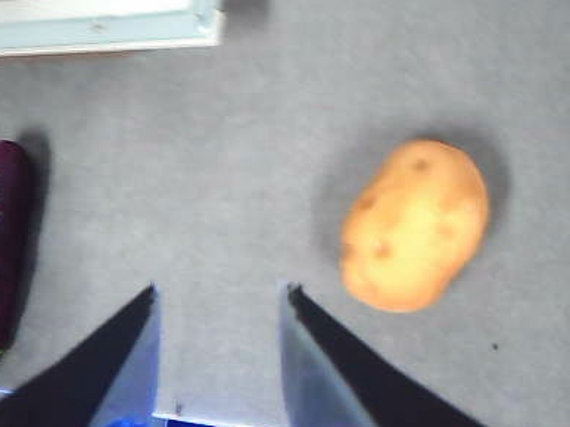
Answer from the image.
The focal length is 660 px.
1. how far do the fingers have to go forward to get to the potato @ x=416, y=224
approximately 18.0 centimeters
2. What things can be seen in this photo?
A potato, a dark purple object at the left edge, part of a pale frame-like object at the top left and two gripper fingers are in view on a grey surface.
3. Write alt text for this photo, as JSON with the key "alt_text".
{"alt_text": "A robot gripper above a grey surface with a potato on the right and a dark purple object at the left edge"}
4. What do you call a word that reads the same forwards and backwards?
A word that reads the same forwards and backwards is called a palindrome.
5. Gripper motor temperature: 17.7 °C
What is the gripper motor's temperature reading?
17.7 °C
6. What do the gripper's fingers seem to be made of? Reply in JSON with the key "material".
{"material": "plastic or rubber"}
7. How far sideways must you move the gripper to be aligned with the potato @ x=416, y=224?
right 9.3 centimeters
